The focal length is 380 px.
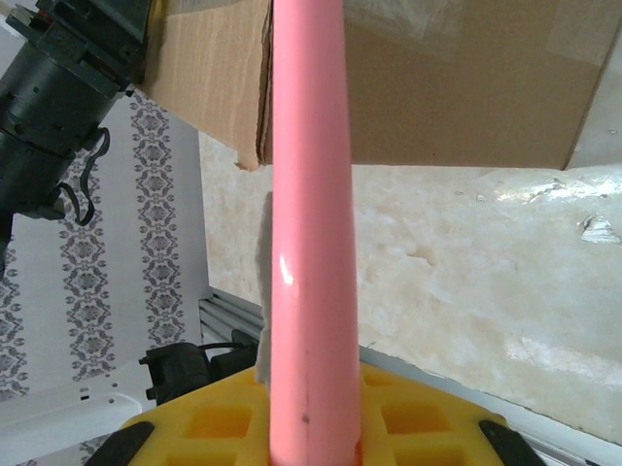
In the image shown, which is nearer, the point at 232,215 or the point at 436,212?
the point at 436,212

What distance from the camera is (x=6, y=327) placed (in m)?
0.636

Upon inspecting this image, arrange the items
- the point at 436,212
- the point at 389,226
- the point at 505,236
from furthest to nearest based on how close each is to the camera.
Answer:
the point at 389,226, the point at 436,212, the point at 505,236

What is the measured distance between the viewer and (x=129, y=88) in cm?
23.8

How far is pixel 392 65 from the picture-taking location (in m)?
0.122

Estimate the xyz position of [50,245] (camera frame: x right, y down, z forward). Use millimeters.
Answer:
(-460, 14, 666)

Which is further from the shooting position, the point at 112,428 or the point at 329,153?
the point at 112,428

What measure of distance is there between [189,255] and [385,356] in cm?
57.6

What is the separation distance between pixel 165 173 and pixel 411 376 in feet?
2.124

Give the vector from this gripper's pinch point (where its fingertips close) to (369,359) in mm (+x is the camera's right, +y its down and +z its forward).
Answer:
(51, 72, 240)

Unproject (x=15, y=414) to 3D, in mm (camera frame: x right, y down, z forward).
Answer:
(-292, 175, 373)

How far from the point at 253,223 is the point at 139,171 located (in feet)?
1.158

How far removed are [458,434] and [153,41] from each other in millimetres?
231

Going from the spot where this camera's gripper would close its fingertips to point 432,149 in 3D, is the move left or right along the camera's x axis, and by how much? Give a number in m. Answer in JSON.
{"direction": "right", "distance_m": 0.045}

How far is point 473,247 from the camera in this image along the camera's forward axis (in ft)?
0.773

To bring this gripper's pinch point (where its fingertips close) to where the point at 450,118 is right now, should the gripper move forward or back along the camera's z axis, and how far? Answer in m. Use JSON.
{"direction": "forward", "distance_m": 0.049}

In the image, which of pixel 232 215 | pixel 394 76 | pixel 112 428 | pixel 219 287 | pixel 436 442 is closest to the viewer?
pixel 436 442

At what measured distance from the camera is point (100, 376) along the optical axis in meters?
0.427

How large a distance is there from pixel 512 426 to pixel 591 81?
0.191 meters

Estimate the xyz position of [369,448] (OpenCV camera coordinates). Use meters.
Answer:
(0.009, 0.034, 0.060)

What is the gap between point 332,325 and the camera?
5.5 cm

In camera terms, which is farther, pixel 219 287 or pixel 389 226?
pixel 219 287

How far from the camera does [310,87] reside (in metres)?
0.061

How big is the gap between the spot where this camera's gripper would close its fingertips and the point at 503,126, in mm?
131

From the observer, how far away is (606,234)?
17.5 cm

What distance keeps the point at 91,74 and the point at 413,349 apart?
10.93 inches

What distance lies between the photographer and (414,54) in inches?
4.90
